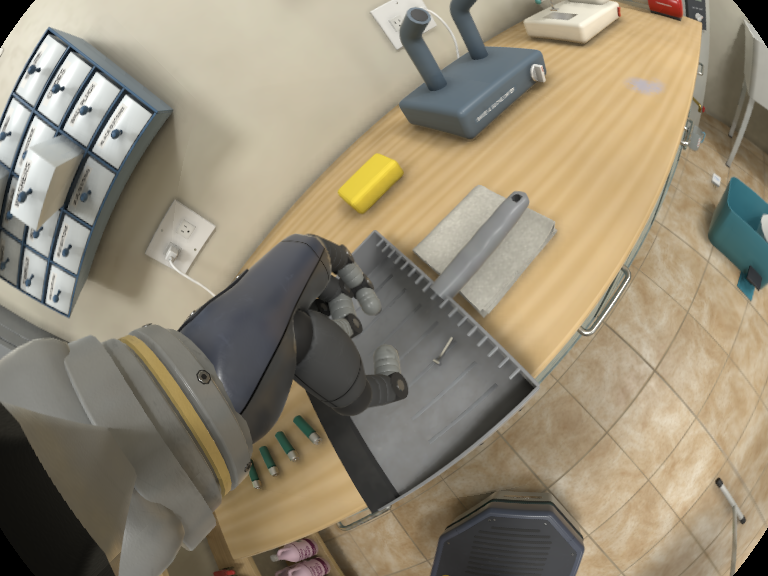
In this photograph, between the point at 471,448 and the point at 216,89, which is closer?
the point at 471,448

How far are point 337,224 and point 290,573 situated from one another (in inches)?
54.78

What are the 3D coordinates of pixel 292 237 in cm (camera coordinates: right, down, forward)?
(-4.5, -2.5, 12.9)

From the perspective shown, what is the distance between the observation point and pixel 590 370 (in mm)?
803

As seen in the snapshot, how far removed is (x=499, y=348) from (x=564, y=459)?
0.980 metres

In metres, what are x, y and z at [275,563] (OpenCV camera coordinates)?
(-0.595, 1.512, 0.858)

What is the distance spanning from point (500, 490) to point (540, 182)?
3.535 ft

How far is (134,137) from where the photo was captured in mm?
222

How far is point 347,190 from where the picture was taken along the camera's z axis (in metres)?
0.413

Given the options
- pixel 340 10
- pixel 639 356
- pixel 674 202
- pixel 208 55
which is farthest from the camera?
pixel 674 202

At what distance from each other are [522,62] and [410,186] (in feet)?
1.014

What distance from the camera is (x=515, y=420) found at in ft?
2.912

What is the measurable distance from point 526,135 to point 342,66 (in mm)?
390

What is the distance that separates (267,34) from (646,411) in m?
1.539

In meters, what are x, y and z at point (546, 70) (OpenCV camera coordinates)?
(0.304, -0.407, 0.330)

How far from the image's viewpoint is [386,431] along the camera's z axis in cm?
25.7

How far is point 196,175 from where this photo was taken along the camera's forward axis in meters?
0.415

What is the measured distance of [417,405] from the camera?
0.831ft

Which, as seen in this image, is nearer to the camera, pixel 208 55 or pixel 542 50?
pixel 208 55

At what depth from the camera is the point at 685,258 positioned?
0.668 meters

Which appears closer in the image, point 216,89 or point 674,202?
point 216,89

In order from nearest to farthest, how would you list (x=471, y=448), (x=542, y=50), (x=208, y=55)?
(x=471, y=448) → (x=208, y=55) → (x=542, y=50)

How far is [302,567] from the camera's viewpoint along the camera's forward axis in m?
0.715
